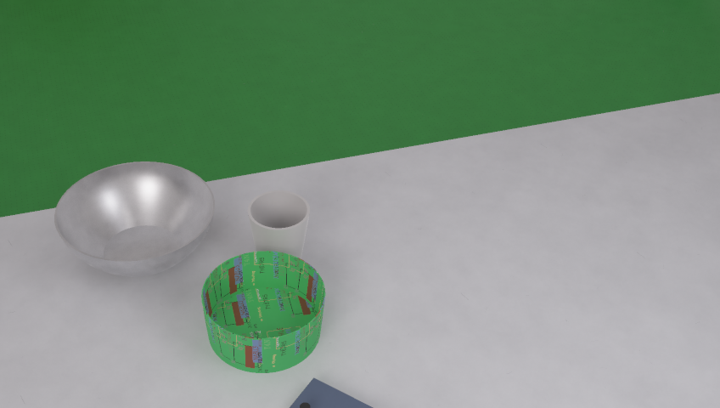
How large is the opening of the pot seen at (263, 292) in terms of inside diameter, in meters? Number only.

0.12

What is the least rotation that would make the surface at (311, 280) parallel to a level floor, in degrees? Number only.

86

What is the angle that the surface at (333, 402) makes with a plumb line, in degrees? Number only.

90

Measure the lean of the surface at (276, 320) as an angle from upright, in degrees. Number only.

90

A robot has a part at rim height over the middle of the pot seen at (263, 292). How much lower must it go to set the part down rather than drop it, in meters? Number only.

0.05

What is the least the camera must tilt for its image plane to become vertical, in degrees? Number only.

39

